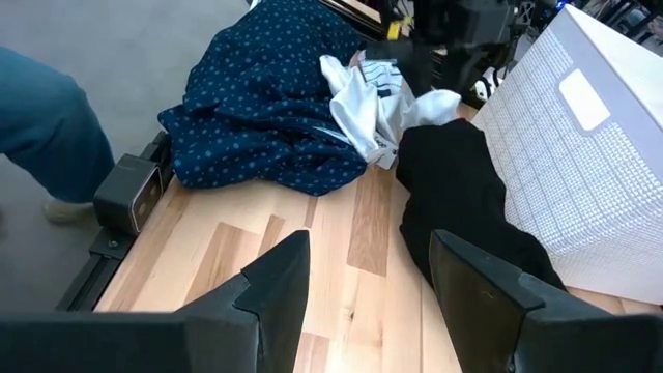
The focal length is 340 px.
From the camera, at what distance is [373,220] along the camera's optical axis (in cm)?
38.8

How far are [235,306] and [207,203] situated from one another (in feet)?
0.905

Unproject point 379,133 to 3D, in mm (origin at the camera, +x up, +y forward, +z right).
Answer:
(70, 425, 53)

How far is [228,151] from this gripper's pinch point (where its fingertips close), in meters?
0.218

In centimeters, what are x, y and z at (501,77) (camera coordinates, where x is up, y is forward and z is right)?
(19.9, 59.6, 29.2)

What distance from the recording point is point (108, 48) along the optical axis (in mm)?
1446

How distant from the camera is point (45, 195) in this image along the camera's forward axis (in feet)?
3.403

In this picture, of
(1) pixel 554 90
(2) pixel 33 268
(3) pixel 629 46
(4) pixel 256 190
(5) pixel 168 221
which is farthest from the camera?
(2) pixel 33 268

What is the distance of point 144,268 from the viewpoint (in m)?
0.265

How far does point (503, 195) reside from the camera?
379 mm

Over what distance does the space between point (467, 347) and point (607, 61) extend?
396mm

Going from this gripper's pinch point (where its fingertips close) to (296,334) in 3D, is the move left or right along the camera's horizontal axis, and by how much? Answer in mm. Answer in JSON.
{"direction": "left", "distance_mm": 21}

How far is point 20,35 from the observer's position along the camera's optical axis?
1.309m

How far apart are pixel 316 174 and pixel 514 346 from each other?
305 millimetres

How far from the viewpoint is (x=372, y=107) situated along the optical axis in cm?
41.2

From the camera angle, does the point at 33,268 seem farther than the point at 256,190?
Yes

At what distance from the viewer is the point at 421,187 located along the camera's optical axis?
38.2 centimetres

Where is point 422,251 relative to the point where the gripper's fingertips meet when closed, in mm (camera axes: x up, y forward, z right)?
(-48, 249, 79)

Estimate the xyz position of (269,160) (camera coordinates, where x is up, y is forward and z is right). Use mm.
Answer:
(27, 313, -63)

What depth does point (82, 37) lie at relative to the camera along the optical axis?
4.661 feet

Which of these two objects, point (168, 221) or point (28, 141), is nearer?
point (168, 221)

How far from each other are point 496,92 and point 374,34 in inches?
9.73

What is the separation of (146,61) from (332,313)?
1608mm

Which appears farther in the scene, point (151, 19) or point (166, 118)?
point (151, 19)

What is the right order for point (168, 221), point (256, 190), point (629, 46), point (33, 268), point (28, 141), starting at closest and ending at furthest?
point (168, 221) < point (256, 190) < point (629, 46) < point (28, 141) < point (33, 268)

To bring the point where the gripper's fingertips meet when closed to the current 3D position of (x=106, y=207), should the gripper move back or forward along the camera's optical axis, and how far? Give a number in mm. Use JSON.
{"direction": "forward", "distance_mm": 126}

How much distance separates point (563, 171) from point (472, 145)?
0.328 ft
